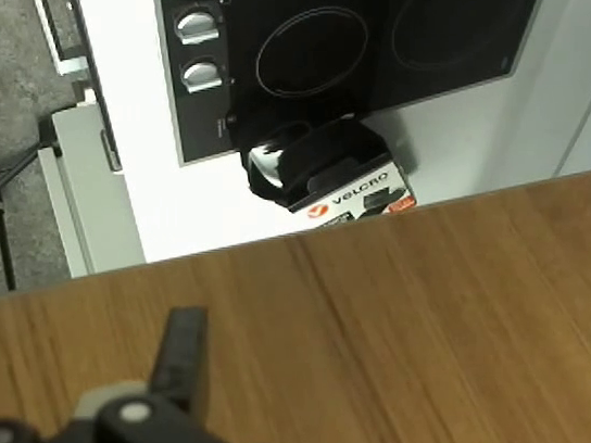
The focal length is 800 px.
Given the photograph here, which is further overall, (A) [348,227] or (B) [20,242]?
(B) [20,242]

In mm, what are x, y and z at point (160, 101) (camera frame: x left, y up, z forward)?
(158, 140, 926)

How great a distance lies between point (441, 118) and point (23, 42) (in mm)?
1092

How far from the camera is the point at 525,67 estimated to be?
1.115 meters

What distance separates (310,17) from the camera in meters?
0.904

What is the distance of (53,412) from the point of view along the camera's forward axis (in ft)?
0.797

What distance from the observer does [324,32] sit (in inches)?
36.49

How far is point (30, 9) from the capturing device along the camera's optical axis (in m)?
1.744

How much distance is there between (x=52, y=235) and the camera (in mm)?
2208

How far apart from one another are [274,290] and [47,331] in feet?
0.261

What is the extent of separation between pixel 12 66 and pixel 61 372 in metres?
1.733

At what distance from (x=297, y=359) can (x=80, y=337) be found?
0.238ft

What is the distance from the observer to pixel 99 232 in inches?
69.06

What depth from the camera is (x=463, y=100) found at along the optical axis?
3.681ft

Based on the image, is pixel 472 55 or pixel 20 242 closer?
pixel 472 55

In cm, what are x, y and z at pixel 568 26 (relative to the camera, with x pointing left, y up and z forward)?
(-35.8, 25.6, 106.8)

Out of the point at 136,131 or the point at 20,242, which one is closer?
the point at 136,131

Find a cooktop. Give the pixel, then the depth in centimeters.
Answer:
(366, 38), 96.1 centimeters
